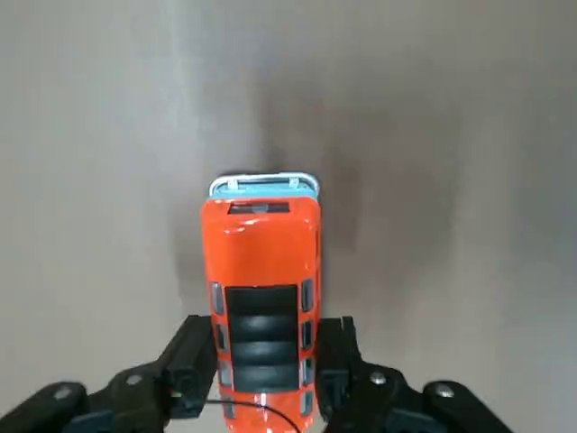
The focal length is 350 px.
The spot at pixel (321,105) appears at a camera distance of 0.164m.
From the lens, the spot at pixel (385,244) is about 0.186m away.
The z-distance from the camera to the spot at pixel (303,68) is 0.159m.
From the lens, the spot at pixel (196,114) is about 0.163m away.
The camera is separated from the spot at pixel (252,93) by 0.161m.
